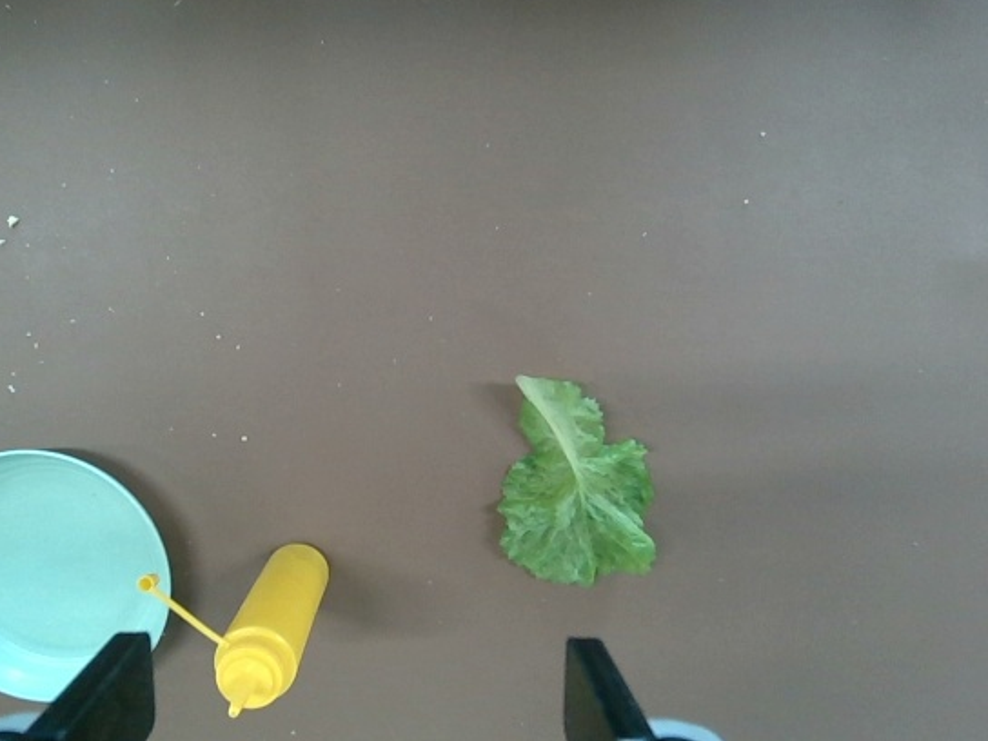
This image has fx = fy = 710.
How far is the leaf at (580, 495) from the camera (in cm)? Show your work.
Actual size ≈ 13.8 cm
Edges: (571, 581), (591, 399)
Size in the image = √((591 - 571)² + (581 - 399)²) = 183 px
Distance = focal length · actual size / size in the image = 710 · 13.8 / 183 = 53.5 cm
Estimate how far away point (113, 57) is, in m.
0.486
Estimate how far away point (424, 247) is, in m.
0.500
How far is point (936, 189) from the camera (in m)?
0.481
